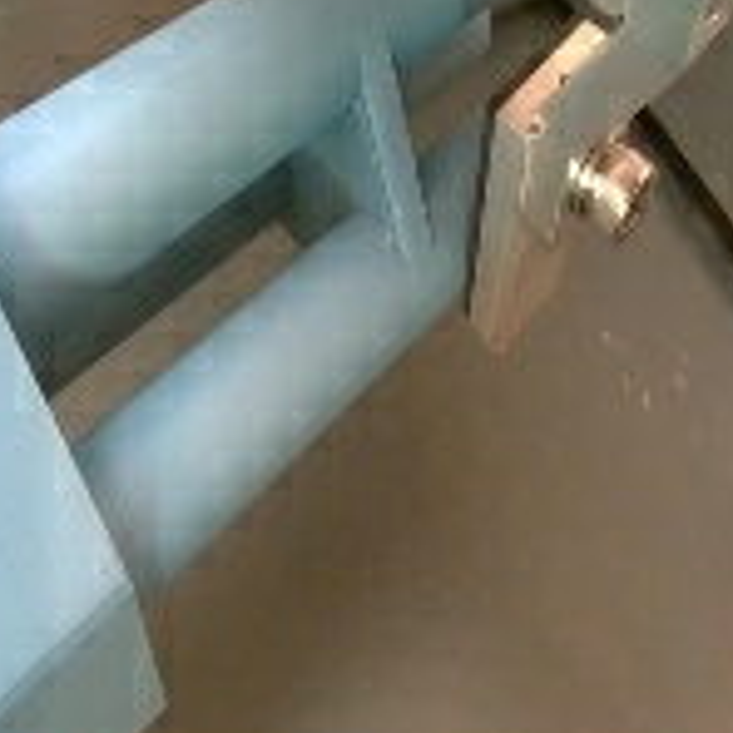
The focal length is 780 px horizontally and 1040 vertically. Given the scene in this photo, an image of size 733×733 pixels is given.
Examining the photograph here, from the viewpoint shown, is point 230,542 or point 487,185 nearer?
point 487,185

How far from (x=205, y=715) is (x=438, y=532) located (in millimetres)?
74

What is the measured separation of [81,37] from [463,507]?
16.9 centimetres

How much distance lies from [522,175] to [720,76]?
19.9cm

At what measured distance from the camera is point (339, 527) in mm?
225

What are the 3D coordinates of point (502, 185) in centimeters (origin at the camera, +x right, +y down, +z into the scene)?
(1.9, -1.9, 10.9)

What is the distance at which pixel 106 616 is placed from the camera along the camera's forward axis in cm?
7.7

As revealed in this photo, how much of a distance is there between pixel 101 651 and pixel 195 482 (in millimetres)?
25

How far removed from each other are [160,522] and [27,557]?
2.4cm

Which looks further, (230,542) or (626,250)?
(626,250)

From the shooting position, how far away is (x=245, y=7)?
10.1cm

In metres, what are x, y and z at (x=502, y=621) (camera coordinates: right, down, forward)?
(0.037, 0.053, 0.215)

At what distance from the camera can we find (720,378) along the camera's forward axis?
24.8 cm

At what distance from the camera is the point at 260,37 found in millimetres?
99

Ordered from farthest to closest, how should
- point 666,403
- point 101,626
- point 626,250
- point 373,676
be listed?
point 626,250
point 666,403
point 373,676
point 101,626

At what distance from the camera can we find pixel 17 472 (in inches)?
2.99

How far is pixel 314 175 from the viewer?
0.126m

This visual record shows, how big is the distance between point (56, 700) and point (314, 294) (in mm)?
54

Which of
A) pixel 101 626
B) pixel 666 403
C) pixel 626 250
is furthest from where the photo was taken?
pixel 626 250

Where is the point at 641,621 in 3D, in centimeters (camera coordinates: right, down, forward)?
(7.6, 5.3, 21.6)

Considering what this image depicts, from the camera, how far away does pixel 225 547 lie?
222 mm

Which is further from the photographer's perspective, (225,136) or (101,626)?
(225,136)

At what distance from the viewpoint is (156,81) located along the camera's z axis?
9.3cm
